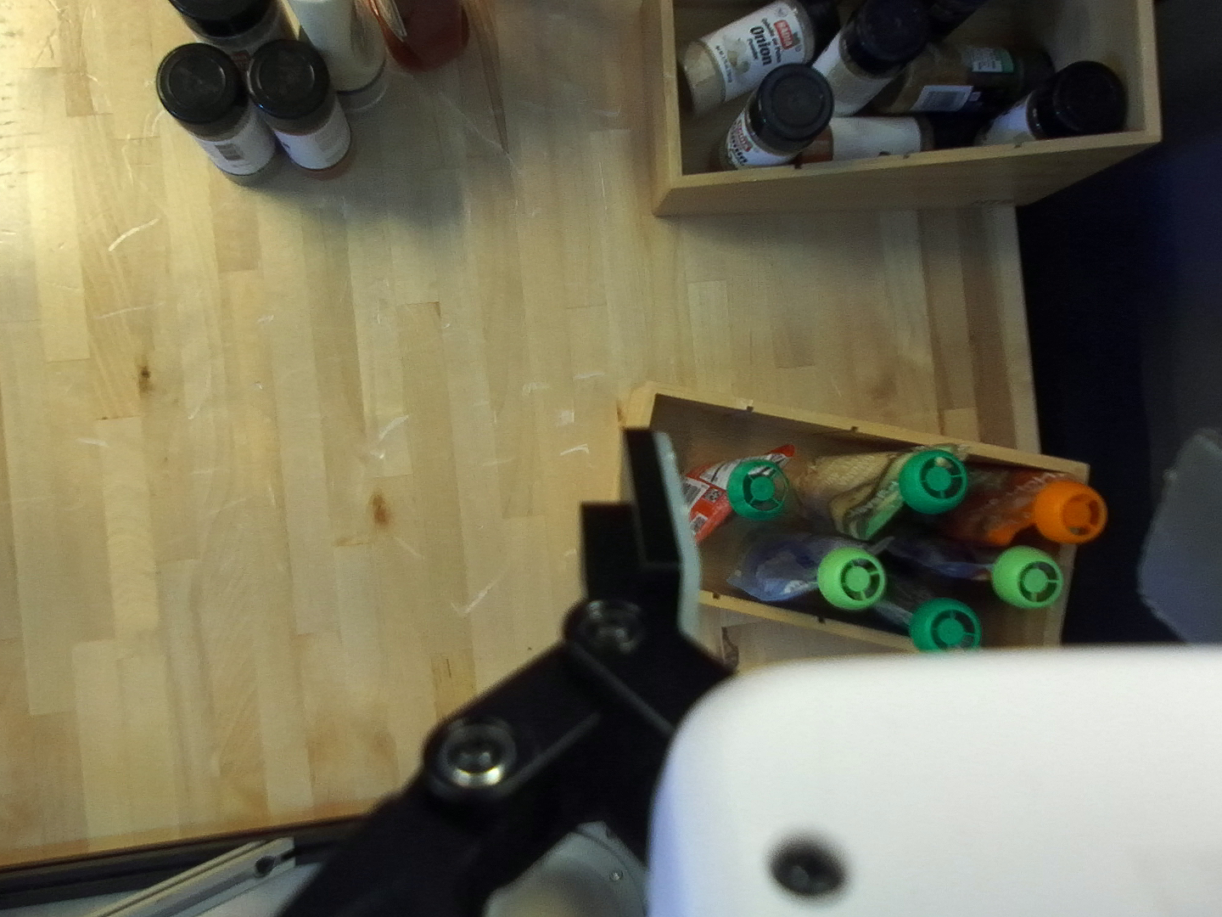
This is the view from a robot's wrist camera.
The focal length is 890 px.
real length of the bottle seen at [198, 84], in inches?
3.5
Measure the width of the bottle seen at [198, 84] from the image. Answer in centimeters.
3.8
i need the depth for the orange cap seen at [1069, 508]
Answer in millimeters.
450
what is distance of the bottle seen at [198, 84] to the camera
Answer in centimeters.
47.8
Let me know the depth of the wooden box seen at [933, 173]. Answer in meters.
0.542
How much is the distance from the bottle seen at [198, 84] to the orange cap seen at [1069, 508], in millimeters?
506
